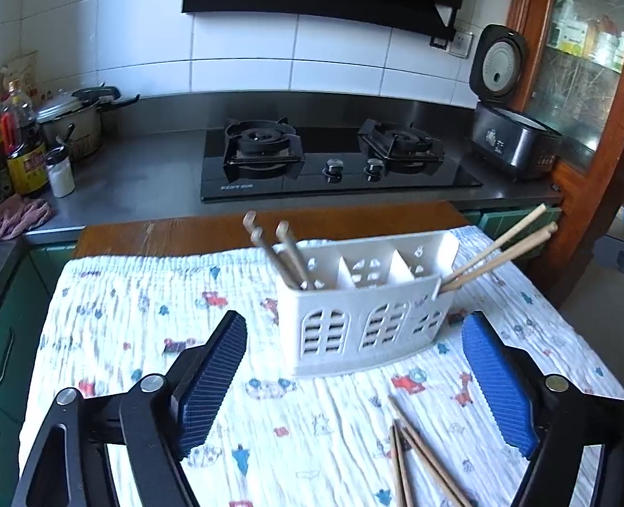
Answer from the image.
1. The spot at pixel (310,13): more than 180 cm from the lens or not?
nope
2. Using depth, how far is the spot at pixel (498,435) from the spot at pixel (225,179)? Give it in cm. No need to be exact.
69 cm
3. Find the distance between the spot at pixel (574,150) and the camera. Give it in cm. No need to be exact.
86 cm
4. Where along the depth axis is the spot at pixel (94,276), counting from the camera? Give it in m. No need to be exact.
0.43 m
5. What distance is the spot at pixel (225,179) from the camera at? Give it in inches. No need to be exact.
28 in
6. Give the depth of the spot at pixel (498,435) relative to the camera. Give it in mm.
286 mm
